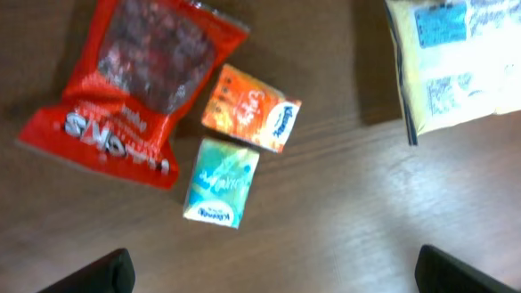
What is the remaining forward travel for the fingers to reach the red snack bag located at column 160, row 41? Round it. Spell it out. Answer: sixteen centimetres
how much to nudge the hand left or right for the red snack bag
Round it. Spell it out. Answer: left: nine centimetres
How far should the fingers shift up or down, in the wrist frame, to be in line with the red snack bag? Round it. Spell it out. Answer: up: six centimetres
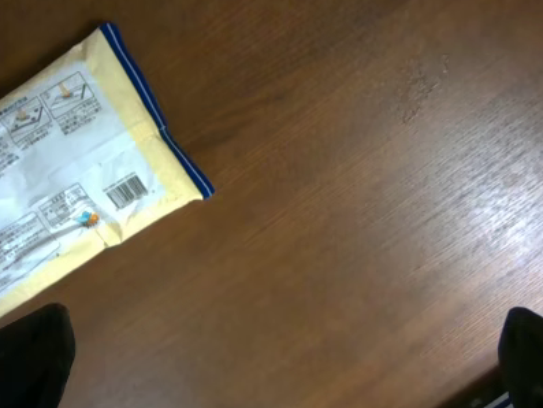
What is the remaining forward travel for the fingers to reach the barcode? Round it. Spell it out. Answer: twenty centimetres
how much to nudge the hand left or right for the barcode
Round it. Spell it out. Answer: left: eleven centimetres
